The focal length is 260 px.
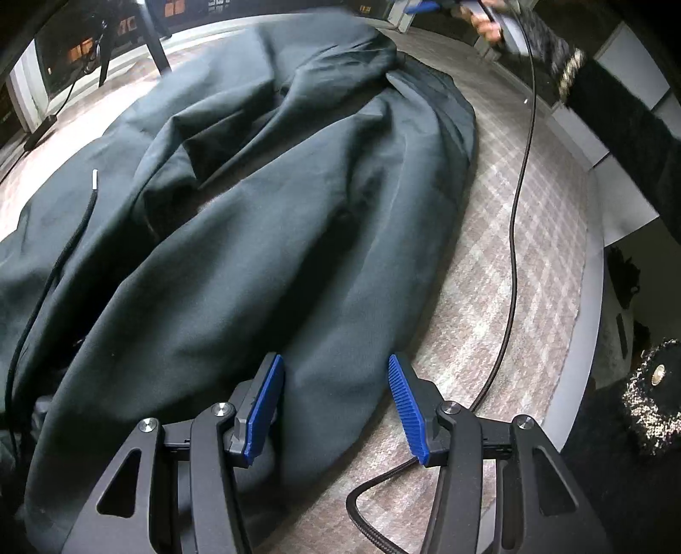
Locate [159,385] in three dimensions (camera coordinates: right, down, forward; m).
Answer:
(-0.080, 0.045, 0.090)

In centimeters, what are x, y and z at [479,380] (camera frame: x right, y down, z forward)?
(10.2, 6.9, 15.9)

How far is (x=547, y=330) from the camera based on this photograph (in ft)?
0.632

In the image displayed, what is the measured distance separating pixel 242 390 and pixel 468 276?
0.581 feet

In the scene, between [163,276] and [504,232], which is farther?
[504,232]

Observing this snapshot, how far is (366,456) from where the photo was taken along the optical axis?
125mm

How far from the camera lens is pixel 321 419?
11.2cm

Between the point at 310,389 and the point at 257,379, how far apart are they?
3.1 centimetres

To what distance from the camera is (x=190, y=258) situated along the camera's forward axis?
0.109 m

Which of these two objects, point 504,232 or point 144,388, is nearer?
point 144,388

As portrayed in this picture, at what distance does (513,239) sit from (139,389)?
31.1 centimetres

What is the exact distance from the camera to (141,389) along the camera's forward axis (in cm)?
8.7

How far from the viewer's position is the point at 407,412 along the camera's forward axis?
0.086 m

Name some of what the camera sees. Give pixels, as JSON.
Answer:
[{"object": "garment", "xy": [298, 222]}, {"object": "black drawcord", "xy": [53, 273]}]

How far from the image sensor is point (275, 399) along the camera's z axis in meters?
0.098

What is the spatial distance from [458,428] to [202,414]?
80mm

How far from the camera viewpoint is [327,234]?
0.133 metres
